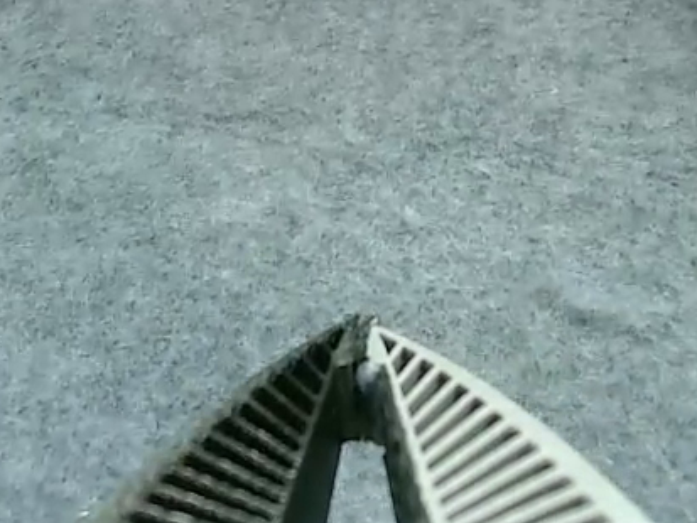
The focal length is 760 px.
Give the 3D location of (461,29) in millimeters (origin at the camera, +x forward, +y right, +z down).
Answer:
(247, 37, -77)

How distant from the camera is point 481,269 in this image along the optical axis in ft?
0.697

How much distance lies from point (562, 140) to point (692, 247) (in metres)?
0.049

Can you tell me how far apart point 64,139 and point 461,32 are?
0.449 feet

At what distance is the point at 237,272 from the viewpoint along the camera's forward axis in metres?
0.228

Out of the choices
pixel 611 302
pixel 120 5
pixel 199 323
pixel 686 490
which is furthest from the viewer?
pixel 120 5

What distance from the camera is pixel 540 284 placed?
0.207 m

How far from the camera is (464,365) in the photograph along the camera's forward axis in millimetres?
203

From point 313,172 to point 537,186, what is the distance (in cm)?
6.9

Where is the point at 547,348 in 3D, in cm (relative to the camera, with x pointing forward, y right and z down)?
(20.0, 5.3, 2.3)

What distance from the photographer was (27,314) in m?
0.237

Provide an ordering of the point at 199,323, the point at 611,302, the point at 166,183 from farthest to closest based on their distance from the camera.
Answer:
the point at 166,183 → the point at 199,323 → the point at 611,302

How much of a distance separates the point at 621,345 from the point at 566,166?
56 mm

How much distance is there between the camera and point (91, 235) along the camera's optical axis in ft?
0.800

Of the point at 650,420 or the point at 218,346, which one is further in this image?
the point at 218,346

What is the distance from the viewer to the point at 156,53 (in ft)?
0.883

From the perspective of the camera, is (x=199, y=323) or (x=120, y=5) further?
(x=120, y=5)

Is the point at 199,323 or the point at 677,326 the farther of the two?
the point at 199,323

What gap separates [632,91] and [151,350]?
6.37 inches

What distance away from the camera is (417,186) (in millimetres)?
227

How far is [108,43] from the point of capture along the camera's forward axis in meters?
0.275

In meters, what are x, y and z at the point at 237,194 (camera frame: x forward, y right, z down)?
(0.239, -0.034, -0.021)
